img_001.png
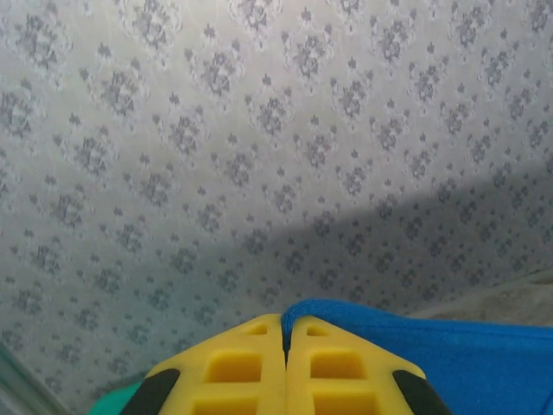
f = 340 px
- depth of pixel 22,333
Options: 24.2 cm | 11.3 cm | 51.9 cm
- 51.9 cm
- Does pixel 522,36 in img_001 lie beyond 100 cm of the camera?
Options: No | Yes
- No
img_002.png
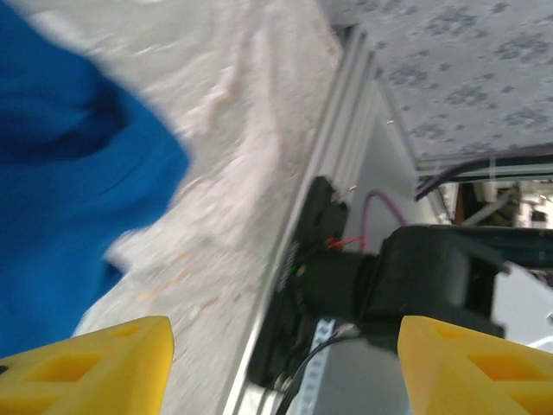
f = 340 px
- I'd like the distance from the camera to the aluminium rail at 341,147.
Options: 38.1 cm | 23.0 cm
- 38.1 cm
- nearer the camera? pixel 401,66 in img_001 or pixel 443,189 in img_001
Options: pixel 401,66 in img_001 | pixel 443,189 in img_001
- pixel 401,66 in img_001
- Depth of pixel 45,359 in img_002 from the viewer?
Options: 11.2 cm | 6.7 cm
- 6.7 cm
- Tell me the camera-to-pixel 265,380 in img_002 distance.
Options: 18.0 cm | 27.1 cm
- 27.1 cm
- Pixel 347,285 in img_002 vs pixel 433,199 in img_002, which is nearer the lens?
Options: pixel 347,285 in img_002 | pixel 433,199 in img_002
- pixel 347,285 in img_002
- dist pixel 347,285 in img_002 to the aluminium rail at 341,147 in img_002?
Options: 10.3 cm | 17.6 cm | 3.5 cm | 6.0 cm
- 17.6 cm
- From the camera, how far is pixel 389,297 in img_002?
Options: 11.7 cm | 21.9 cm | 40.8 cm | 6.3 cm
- 21.9 cm
